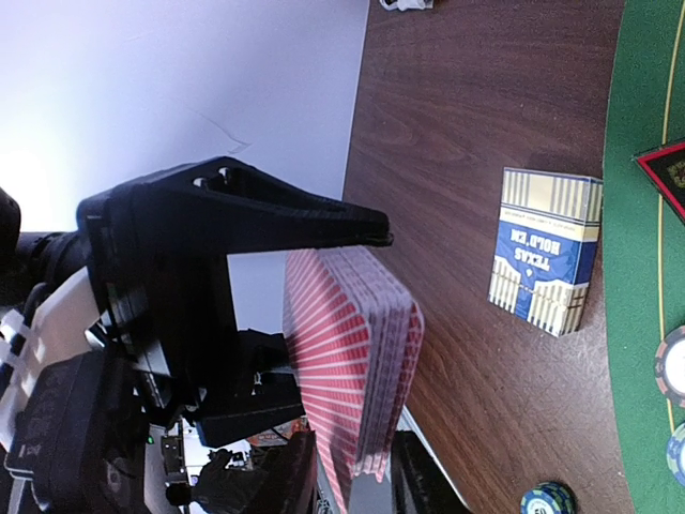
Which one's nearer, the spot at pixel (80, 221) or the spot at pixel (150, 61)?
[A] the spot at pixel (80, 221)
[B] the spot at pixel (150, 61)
[A]
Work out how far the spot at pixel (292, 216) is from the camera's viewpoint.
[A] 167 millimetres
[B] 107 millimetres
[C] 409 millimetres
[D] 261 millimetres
[B]
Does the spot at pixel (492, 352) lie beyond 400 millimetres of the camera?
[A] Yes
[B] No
[B]
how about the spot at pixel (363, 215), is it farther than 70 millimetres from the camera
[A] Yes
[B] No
[A]
